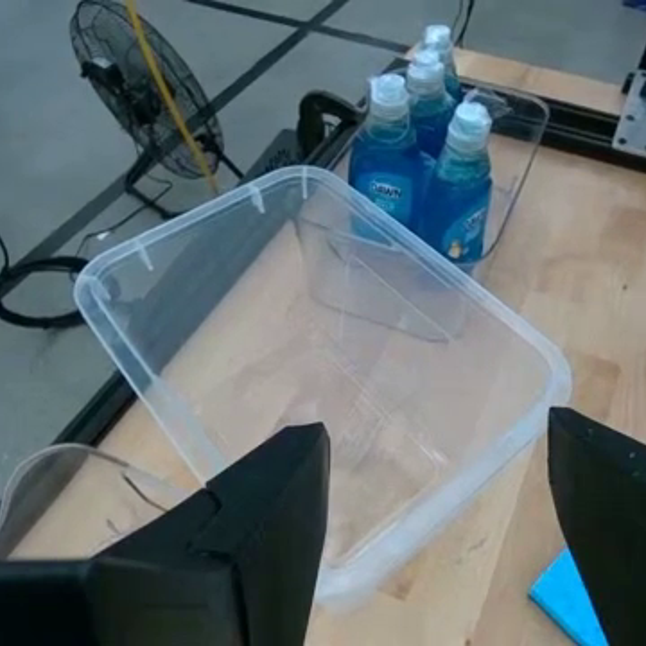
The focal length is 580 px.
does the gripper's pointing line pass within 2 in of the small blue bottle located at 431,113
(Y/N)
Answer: N
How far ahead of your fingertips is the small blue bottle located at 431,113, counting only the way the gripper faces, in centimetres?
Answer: 43.6 cm.
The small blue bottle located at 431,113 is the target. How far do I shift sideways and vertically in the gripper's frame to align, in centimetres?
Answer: Right by 3.5 cm, then up by 5.9 cm.
